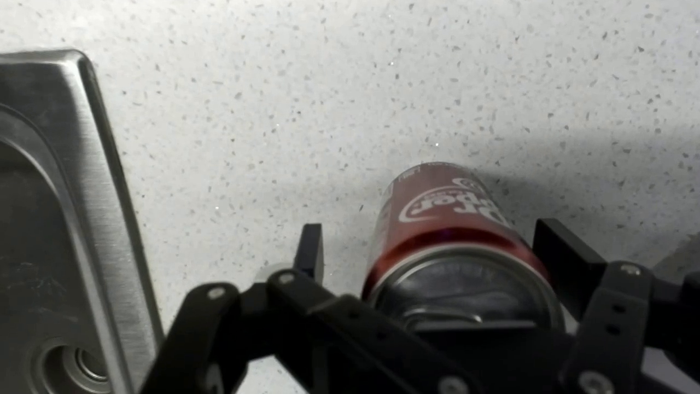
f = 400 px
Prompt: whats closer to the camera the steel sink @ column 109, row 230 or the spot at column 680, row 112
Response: The spot at column 680, row 112.

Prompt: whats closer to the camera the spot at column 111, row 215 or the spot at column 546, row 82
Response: The spot at column 546, row 82.

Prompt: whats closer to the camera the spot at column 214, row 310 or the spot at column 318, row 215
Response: The spot at column 214, row 310.

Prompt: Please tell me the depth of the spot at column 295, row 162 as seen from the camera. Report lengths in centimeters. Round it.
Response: 21cm.

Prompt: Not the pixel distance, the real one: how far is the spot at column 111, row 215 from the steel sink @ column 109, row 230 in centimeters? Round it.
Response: 1cm.

